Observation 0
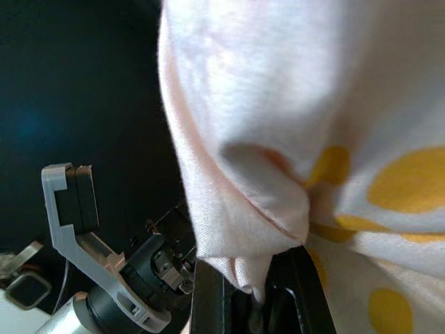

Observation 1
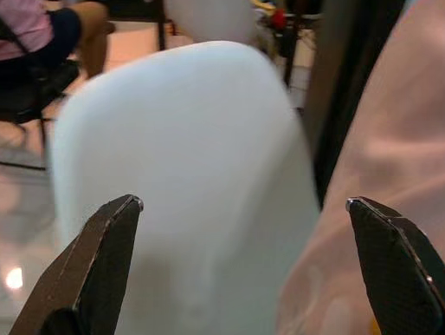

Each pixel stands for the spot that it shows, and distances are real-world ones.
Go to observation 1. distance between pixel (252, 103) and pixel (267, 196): 125 mm
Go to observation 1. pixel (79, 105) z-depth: 263 mm
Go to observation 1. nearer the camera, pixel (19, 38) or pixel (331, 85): pixel (331, 85)
